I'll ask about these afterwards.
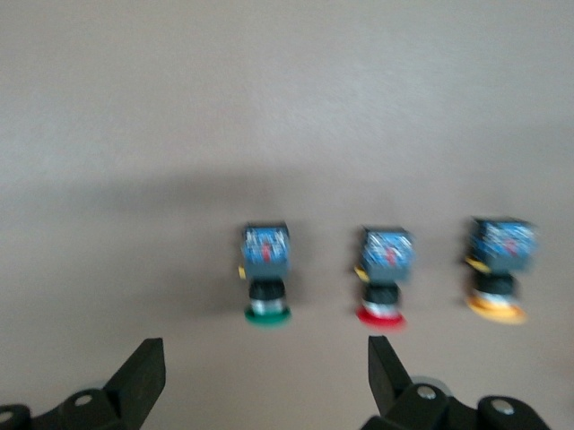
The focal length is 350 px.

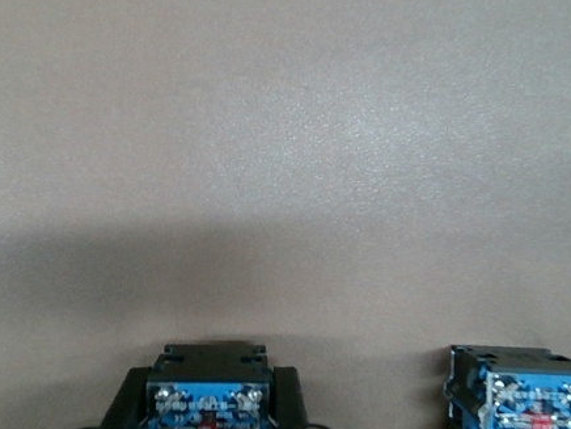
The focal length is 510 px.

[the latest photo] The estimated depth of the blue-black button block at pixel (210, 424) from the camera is 132 mm.
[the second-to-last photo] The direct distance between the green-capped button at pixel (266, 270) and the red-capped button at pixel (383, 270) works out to 87 mm.
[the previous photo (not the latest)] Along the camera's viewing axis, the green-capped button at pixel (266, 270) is 256 mm out.
